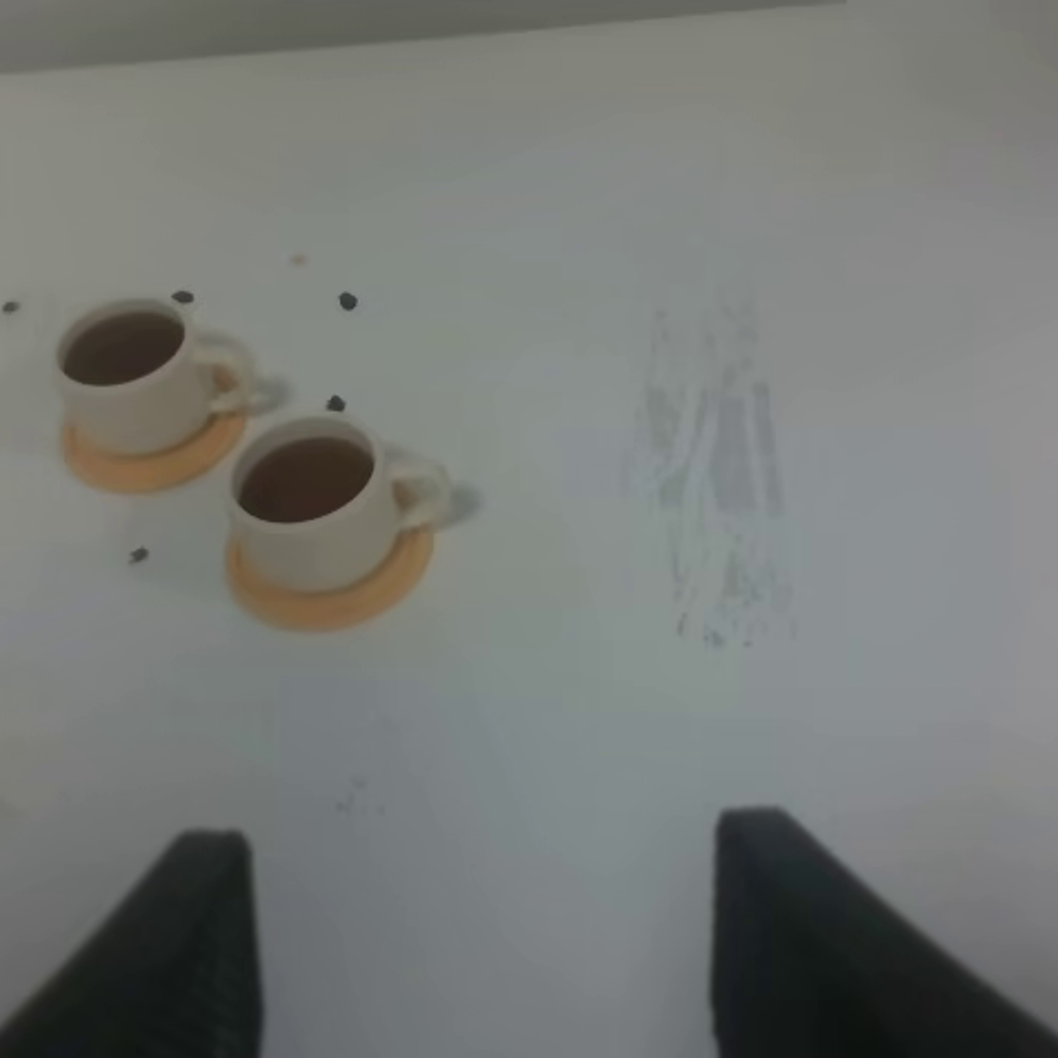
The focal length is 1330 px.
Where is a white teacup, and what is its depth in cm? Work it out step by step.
Pixel: (298, 550)
Edges: (245, 557), (387, 449)
Apparent size = √((387 − 245)² + (557 − 449)²) = 178 px
Real size ≈ 5.9 cm
Depth = focal length × real size ÷ apparent size = 1330 × 5.9 ÷ 178 = 44.1 cm
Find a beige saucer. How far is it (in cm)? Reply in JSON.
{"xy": [112, 472], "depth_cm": 50.6}
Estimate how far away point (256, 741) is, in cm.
42.4
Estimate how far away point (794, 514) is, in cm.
45.6
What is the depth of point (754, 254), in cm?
54.9
